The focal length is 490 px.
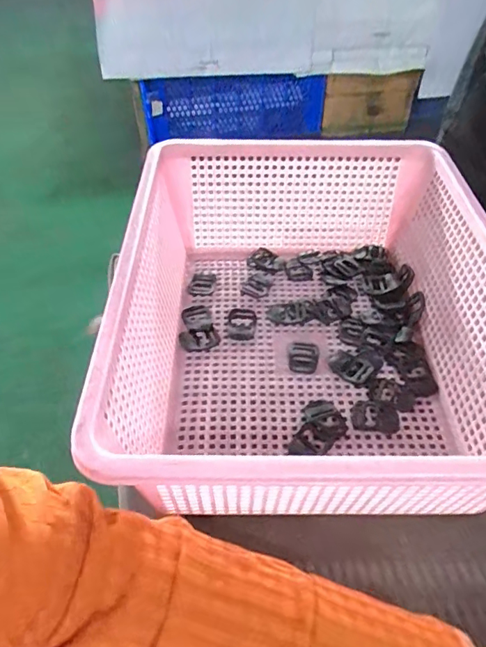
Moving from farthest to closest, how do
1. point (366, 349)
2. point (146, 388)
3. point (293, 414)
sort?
point (366, 349), point (293, 414), point (146, 388)

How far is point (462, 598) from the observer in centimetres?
33.0

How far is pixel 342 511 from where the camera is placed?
35.9 cm

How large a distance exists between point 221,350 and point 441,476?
0.869 ft

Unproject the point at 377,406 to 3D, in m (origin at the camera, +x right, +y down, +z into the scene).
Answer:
(0.119, 0.074, 0.433)

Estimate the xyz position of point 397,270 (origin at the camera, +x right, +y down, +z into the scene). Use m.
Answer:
(0.175, -0.060, 0.554)

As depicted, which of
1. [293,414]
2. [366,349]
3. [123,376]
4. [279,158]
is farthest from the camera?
[279,158]

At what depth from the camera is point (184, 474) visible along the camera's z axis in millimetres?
254

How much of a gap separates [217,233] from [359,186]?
175 mm

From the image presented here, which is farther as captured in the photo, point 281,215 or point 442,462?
point 281,215

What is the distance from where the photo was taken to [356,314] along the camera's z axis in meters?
0.518

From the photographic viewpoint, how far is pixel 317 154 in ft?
1.769

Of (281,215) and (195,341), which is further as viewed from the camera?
(281,215)

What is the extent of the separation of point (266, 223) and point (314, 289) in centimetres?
10.2

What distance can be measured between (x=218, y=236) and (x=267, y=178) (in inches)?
3.61

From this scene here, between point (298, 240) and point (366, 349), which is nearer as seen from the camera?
point (366, 349)

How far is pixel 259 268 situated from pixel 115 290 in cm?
26.0

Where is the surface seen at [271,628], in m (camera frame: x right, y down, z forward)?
(0.014, 0.149, 0.238)

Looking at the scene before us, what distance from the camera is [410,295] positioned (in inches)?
20.50

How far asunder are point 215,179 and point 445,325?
29.6 cm

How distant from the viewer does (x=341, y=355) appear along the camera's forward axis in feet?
1.560

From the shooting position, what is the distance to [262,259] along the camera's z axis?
0.586 metres

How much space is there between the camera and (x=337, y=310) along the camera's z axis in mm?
521
